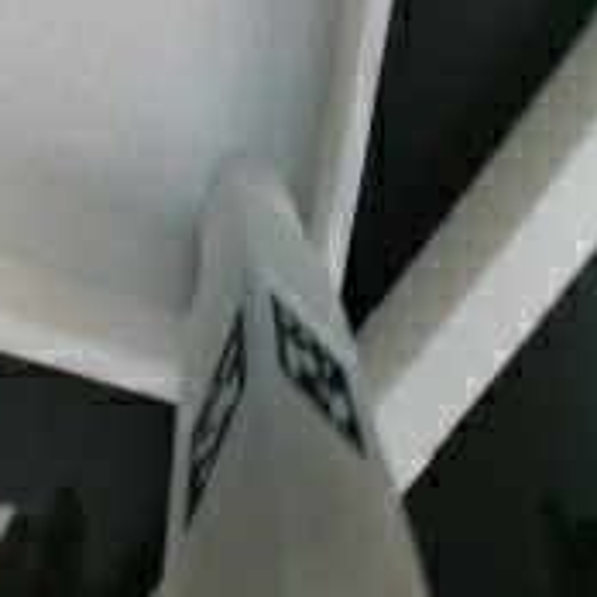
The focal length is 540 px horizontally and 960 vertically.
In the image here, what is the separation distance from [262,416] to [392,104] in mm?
116

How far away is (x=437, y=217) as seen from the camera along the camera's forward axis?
0.650 ft

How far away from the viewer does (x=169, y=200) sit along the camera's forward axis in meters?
0.177

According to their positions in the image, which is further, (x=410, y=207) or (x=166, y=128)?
(x=410, y=207)

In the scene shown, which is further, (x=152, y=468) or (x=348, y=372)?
(x=152, y=468)

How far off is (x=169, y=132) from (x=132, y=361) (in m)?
0.043

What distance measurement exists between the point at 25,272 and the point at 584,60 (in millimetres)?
189

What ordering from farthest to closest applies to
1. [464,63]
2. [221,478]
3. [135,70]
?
[464,63] → [135,70] → [221,478]

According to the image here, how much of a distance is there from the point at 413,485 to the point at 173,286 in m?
0.106

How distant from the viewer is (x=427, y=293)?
0.613 ft

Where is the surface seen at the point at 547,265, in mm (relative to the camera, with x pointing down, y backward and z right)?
(-6, -175, 79)

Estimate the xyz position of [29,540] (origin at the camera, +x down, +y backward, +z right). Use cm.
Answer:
(1.9, -7.7, -3.8)

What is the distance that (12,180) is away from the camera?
0.549 ft

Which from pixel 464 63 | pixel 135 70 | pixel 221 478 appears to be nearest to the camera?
pixel 221 478

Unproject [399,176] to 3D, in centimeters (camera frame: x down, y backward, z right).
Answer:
(-2.4, -19.2, 3.6)

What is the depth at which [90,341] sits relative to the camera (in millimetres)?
168

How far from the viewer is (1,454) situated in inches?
7.36

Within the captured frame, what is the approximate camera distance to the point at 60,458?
0.626 ft

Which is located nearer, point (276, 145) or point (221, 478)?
point (221, 478)

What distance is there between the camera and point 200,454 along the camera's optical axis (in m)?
0.094

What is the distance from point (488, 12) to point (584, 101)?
3.4cm

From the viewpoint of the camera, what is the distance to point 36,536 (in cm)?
7.7

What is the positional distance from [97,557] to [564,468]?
0.618 feet
